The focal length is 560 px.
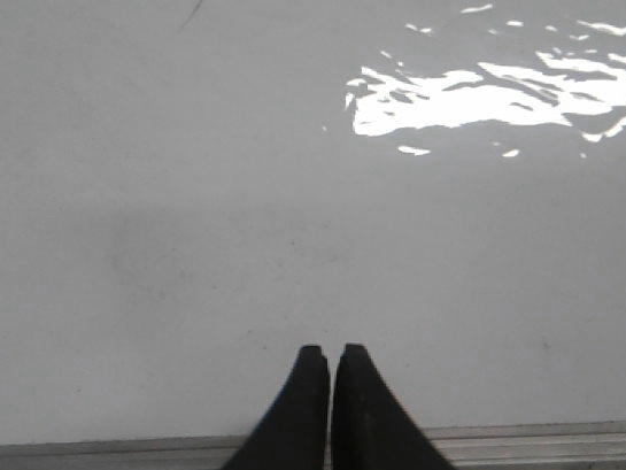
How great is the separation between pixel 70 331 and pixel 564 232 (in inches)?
5.83

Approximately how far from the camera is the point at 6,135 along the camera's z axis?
0.181m

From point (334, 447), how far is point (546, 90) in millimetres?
133

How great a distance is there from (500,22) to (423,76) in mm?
30

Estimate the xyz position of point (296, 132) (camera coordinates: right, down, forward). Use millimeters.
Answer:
(-5, -32, 175)

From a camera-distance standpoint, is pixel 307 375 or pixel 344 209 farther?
pixel 344 209

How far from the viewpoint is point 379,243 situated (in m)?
0.169

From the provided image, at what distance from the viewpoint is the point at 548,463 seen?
0.148 meters

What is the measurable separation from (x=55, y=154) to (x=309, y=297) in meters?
0.091

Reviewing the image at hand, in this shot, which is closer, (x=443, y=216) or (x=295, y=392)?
(x=295, y=392)

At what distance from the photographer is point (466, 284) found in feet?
0.543

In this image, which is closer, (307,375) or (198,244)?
(307,375)

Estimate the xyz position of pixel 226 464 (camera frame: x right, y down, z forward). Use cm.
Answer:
(-1.1, 2.9, 7.4)

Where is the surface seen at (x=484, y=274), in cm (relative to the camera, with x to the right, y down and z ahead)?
(5.0, 1.1, 16.6)

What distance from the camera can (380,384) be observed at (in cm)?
9.5

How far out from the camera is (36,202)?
0.178 m

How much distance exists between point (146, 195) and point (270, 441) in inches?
4.52

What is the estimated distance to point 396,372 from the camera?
0.533ft

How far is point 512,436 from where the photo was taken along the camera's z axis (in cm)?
15.2

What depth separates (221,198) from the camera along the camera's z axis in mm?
174

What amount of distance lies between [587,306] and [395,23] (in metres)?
0.104
